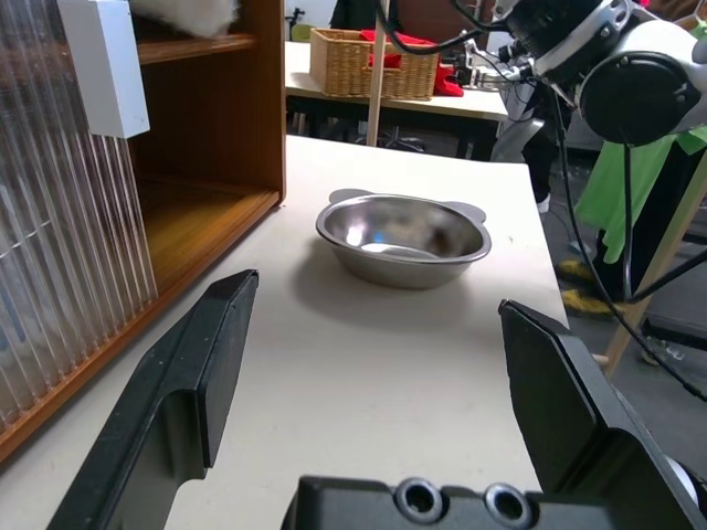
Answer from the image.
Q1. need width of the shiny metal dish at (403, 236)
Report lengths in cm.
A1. 13.3 cm

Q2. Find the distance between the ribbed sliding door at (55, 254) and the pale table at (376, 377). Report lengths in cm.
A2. 18.0 cm

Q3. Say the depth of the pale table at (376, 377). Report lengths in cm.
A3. 26.7 cm

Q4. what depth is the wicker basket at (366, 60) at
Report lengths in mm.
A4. 971 mm

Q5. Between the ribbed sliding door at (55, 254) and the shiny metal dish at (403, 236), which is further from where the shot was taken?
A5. the shiny metal dish

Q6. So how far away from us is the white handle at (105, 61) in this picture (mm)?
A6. 182 mm

